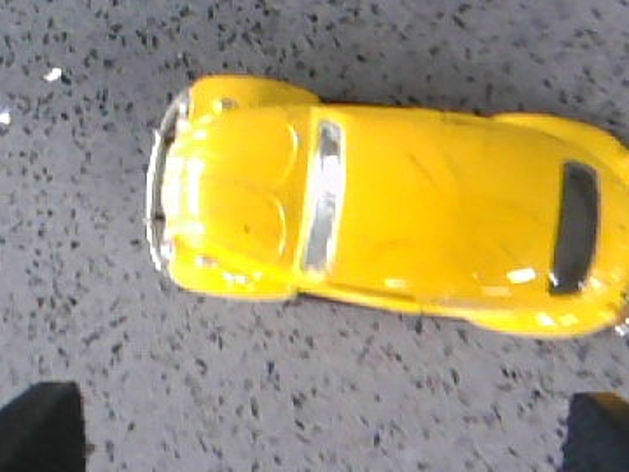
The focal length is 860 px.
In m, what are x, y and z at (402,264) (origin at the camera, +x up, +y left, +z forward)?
(-0.006, -0.017, 0.165)

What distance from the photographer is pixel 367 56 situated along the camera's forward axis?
0.20 m

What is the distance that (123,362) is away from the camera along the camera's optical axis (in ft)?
0.68

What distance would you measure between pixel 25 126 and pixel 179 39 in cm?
4.2

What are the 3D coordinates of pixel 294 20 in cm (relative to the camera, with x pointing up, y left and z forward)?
(5.1, 0.5, 20.3)

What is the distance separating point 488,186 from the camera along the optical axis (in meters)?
0.17

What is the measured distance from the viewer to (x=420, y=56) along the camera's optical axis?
201mm

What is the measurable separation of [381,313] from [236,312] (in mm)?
34

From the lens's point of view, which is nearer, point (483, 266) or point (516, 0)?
point (483, 266)

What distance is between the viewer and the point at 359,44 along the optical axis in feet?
0.66

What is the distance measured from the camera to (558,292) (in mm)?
171

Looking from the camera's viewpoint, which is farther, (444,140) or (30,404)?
(444,140)

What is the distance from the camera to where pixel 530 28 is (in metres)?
0.20

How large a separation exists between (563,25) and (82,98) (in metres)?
0.11

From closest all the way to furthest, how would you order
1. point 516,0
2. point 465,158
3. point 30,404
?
point 30,404, point 465,158, point 516,0

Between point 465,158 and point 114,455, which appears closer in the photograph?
point 465,158

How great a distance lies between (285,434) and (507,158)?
0.09 meters

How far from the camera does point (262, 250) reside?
0.17 meters

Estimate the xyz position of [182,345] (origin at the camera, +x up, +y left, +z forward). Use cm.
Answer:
(-2.6, 3.1, 20.5)

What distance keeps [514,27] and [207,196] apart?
3.27 inches

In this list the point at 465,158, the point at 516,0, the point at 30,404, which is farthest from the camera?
the point at 516,0

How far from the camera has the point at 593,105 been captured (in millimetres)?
199

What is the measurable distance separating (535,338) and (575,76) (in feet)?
0.20
